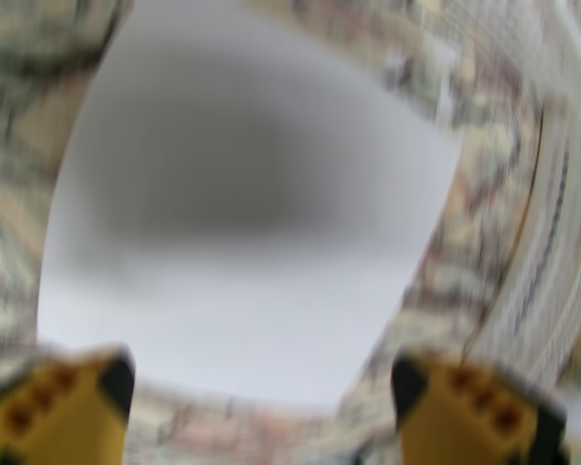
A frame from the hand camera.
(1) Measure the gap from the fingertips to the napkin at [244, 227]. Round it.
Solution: 0.06 meters
